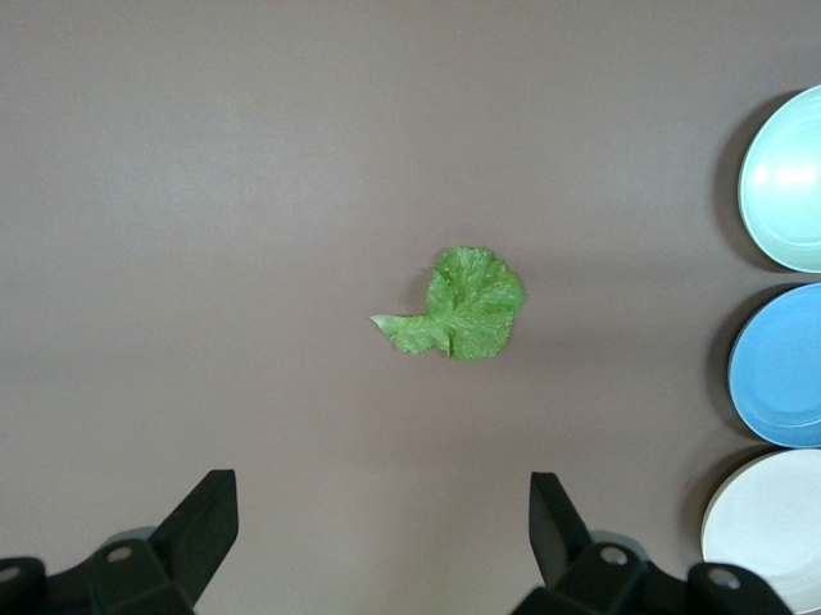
gripper axis vs the leaf at (477, 297): inside 1.6in? (yes/no) no
What is the remaining forward travel for the fingers to reach the leaf at (477, 297)? 16in from the fingertips.
